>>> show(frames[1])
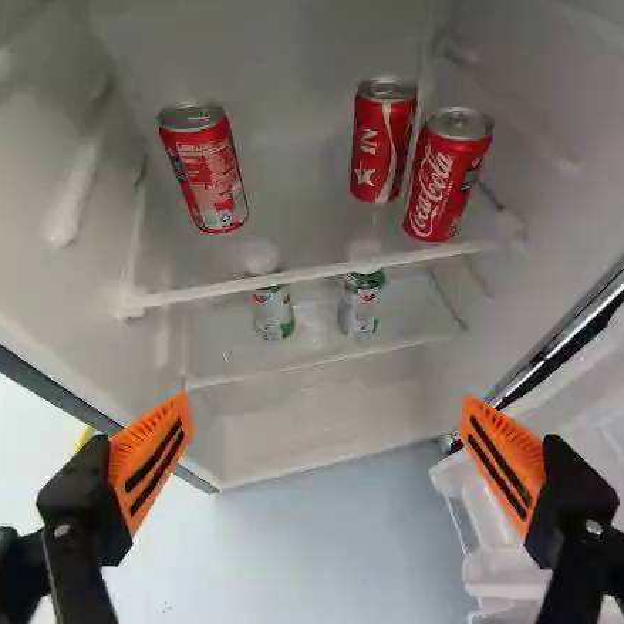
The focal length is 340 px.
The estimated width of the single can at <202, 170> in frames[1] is 5.6 centimeters.
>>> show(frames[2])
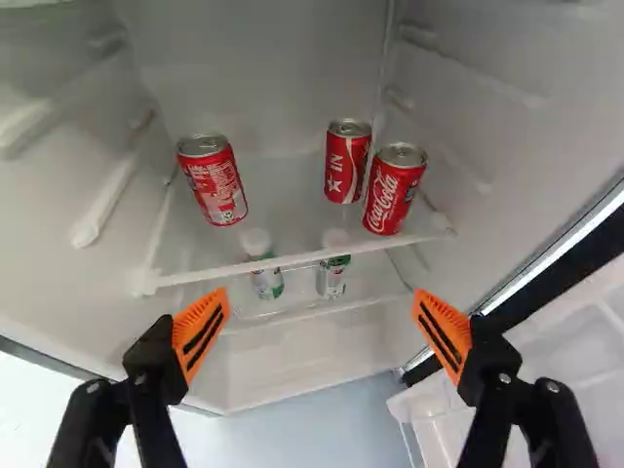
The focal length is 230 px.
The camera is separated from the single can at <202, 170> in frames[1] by 28.6 centimeters.
